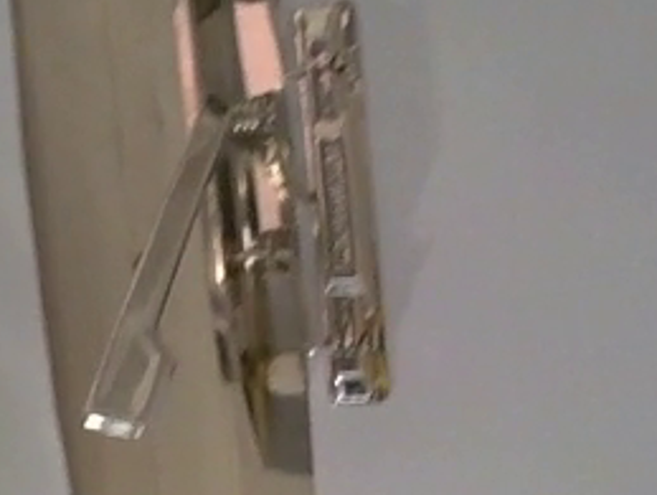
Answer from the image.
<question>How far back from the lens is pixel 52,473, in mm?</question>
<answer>It's about 204 mm away.</answer>
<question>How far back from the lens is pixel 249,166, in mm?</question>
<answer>It's about 187 mm away.</answer>
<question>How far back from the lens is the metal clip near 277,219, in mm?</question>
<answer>It's about 186 mm away.</answer>
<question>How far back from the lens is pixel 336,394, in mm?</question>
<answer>It's about 185 mm away.</answer>
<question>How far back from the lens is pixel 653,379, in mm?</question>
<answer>It's about 170 mm away.</answer>
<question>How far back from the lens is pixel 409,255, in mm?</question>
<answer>It's about 180 mm away.</answer>
